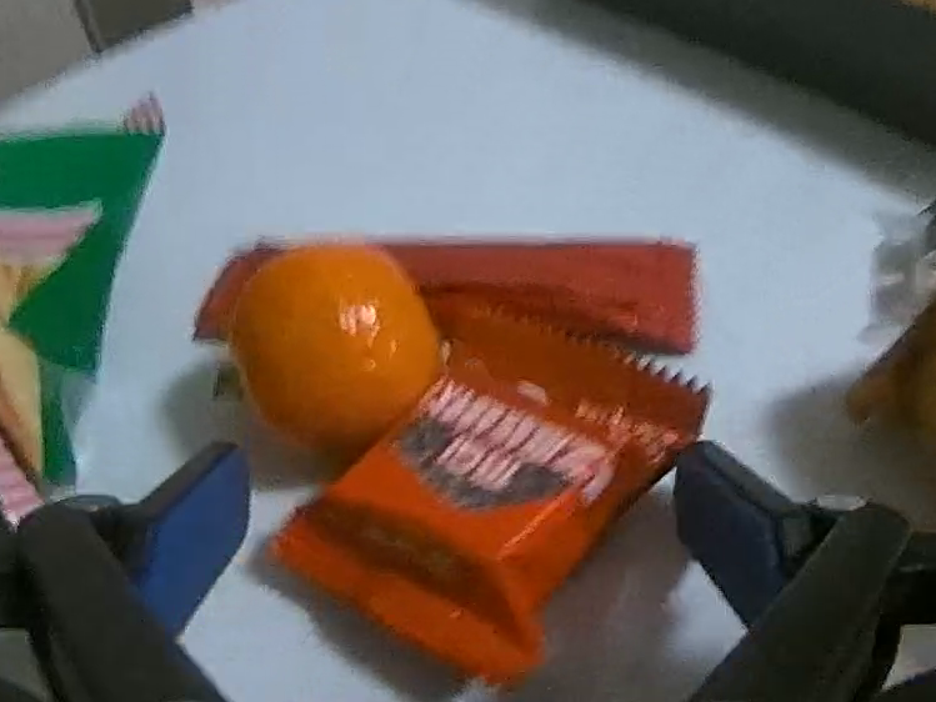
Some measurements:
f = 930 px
Question: If someone looked at this image through the back of the sheet, on which side of the orange fruit at x=336, y=350 would they see the red bar, left or right? Return JSON.
Answer: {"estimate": "left"}

Question: Setting something down next to the red bar but not between the red bar and the orange fruit at x=336, y=350, which side of the red bar should it go, right or left? Return JSON.
Answer: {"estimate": "right"}

Question: To crop the orange snack packet at x=496, y=485 out of the photo while keeping the red bar, which edge should you trim from: top or bottom? Return JSON.
Answer: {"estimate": "bottom"}

